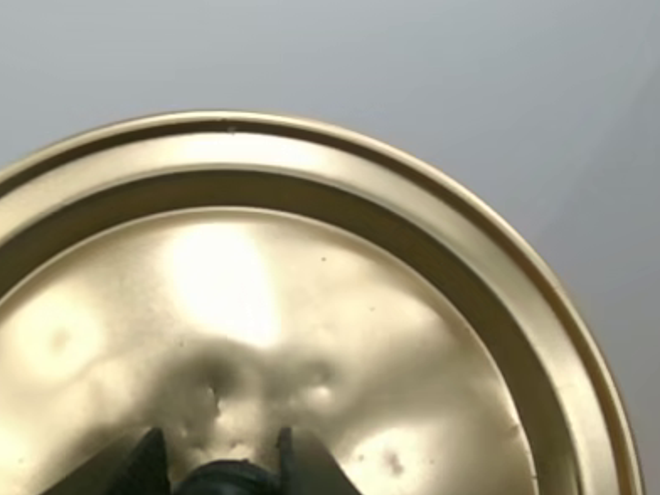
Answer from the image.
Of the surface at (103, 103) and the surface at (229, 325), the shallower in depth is the surface at (229, 325).
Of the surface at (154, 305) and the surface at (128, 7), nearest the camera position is the surface at (154, 305).
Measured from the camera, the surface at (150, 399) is 14.3 cm away.
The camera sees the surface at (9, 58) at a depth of 40.2 cm.
